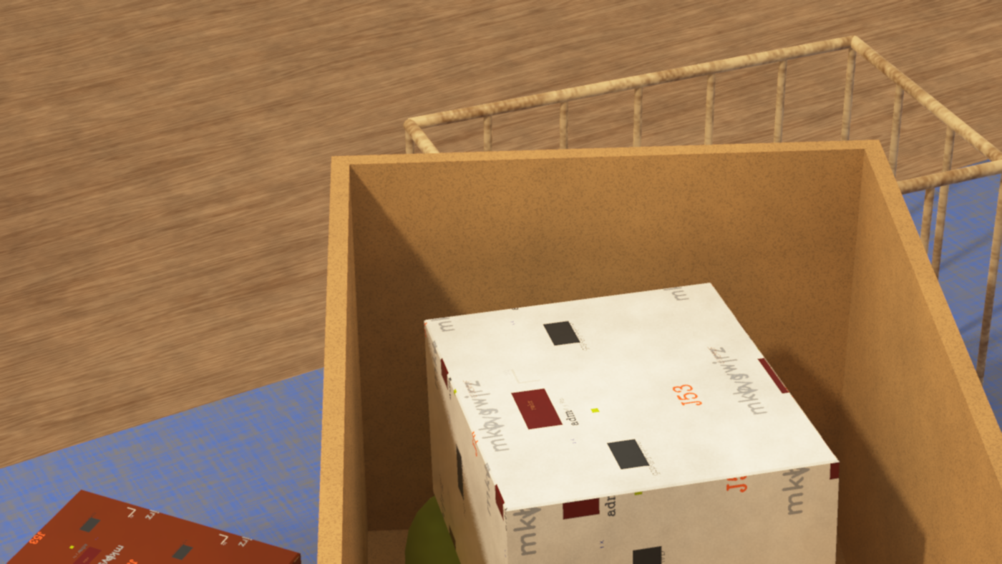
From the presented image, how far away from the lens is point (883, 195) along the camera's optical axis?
0.993m

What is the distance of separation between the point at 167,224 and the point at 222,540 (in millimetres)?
2089

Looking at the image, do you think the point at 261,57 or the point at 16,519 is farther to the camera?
the point at 261,57

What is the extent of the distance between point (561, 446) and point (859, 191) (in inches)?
9.27

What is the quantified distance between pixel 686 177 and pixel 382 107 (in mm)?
2362

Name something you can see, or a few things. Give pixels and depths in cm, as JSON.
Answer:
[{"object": "box", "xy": [623, 437], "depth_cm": 90.1}]

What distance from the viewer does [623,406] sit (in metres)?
0.924

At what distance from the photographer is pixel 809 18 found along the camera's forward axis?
363.3cm

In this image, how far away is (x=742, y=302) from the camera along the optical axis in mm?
1073

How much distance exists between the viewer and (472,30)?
3.603 metres

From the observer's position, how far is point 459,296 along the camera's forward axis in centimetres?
106.4

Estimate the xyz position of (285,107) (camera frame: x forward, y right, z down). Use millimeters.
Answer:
(3373, -332, -270)

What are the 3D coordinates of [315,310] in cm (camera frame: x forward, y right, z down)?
(287.3, -24.3, 3.8)

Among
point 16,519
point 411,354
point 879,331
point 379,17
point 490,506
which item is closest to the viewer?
point 490,506

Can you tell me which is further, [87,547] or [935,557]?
[87,547]

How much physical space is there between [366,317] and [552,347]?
0.129 m

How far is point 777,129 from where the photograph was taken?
1.296m

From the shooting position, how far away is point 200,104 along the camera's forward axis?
11.102 feet
